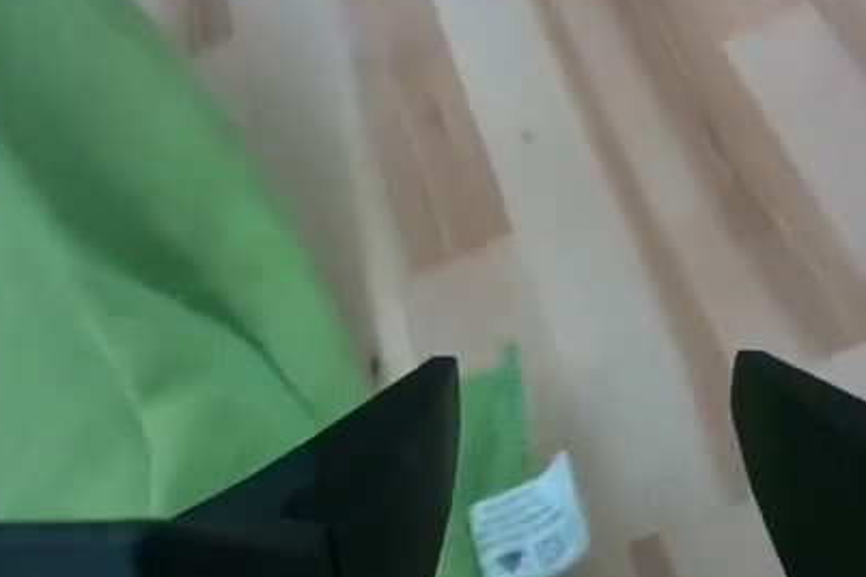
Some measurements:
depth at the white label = 14 cm
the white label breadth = 2 cm
